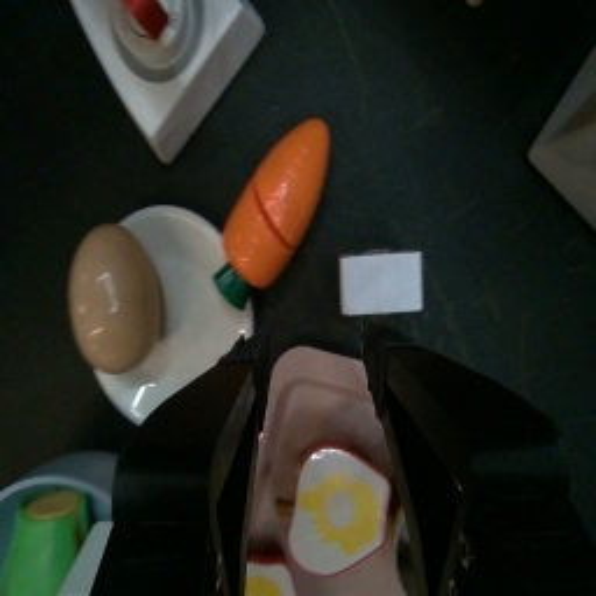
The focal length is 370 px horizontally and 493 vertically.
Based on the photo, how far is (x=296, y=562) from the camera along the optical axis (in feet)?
0.711

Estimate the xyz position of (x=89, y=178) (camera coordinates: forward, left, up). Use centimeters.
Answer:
(24.8, 14.3, 6.2)

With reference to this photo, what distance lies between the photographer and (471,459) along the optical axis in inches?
2.78

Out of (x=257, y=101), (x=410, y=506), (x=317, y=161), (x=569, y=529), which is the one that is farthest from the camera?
(x=257, y=101)

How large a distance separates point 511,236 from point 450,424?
15.6cm

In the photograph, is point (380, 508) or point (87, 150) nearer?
point (380, 508)

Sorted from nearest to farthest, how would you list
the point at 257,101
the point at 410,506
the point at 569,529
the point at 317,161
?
the point at 569,529 → the point at 410,506 → the point at 317,161 → the point at 257,101

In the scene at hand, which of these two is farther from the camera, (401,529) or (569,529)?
(401,529)

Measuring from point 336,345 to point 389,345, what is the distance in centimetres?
10.6

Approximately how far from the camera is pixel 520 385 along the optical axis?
20.2 cm

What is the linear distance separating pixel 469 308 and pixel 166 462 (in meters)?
0.183

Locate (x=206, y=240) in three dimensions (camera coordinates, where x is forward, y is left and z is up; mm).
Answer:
(226, 57, 27)

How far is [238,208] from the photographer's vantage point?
0.201 metres

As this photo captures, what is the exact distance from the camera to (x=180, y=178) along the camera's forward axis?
23.5cm

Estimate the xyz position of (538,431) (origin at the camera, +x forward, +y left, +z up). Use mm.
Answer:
(72, -48, -20)

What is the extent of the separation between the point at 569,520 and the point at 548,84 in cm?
19.1

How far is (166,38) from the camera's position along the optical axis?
0.626ft

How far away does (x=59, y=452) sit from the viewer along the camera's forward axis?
0.262 meters

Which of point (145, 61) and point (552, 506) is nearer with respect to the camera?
point (552, 506)

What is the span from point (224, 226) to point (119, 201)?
76 mm

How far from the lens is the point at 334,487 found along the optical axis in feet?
0.659

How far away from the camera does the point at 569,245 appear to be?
0.195 meters

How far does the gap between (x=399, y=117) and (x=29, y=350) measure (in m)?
0.280
